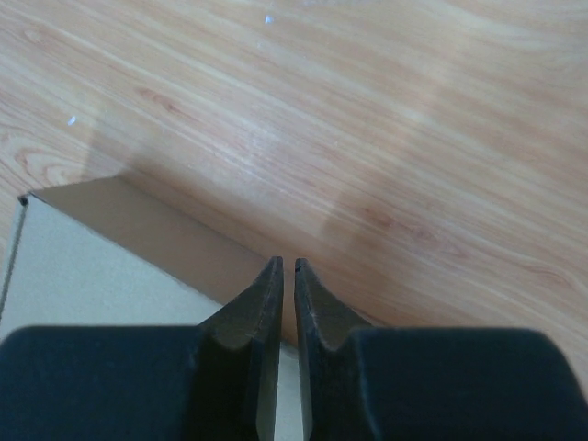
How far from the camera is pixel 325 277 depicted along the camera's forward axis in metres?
0.194

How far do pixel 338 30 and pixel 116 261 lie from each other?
139mm

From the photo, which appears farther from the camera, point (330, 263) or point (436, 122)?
point (330, 263)

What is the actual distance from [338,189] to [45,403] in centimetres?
16.0

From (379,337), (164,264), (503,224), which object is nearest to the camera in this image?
(379,337)

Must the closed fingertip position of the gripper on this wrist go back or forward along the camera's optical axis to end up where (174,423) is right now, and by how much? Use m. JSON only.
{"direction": "back", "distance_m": 0.116}

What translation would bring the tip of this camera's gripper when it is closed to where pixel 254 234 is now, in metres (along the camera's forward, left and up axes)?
(0.048, 0.014, 0.011)

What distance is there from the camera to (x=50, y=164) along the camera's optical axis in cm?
21.3

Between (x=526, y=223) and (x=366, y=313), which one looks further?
(x=366, y=313)

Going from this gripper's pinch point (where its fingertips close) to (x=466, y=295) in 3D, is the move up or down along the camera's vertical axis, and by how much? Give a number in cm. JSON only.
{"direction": "down", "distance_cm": 2.0}

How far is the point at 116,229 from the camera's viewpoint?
0.153m

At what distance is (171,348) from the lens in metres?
0.034

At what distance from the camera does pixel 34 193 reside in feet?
0.480

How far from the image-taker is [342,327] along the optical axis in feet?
0.257

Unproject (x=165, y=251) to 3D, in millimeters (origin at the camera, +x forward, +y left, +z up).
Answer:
(157, 55, -14)

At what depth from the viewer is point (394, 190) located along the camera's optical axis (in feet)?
0.572

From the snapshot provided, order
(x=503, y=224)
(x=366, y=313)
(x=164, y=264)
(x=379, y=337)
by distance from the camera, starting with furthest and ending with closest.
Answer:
(x=366, y=313)
(x=503, y=224)
(x=164, y=264)
(x=379, y=337)

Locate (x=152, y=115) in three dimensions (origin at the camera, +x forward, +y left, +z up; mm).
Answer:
(191, 75, 55)

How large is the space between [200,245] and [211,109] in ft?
0.229

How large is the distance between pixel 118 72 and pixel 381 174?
148 mm

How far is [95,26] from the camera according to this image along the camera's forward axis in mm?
184

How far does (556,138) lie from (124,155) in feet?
0.705

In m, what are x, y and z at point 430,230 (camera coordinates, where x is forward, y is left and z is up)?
(0.176, -0.068, -0.006)

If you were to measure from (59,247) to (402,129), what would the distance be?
16.0cm

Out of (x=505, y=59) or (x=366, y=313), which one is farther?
(x=366, y=313)

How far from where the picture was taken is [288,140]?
7.04 inches

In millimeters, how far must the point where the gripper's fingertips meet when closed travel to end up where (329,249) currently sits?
49
